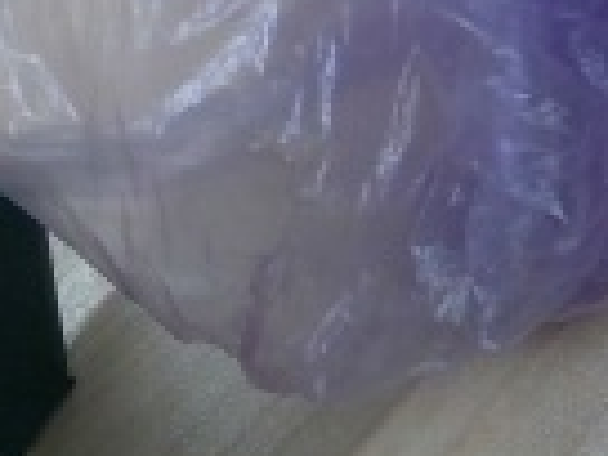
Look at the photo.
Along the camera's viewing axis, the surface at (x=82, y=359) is 0.10 m out.
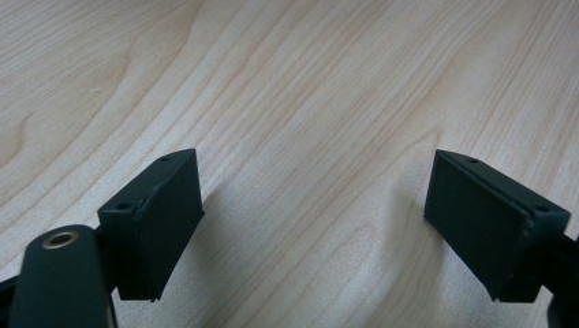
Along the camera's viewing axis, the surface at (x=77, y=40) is 0.14 m out.
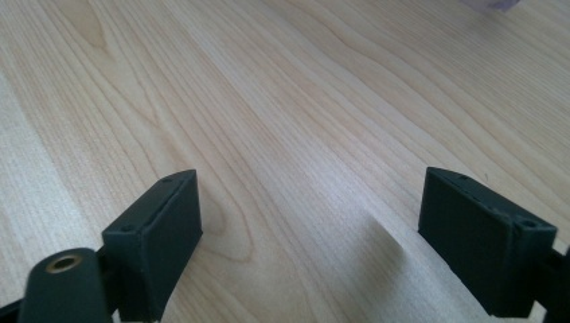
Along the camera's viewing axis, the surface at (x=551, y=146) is 0.14 m out.
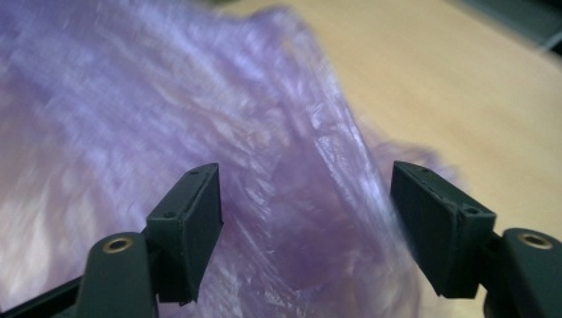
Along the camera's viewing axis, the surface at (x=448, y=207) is 0.07 m out.
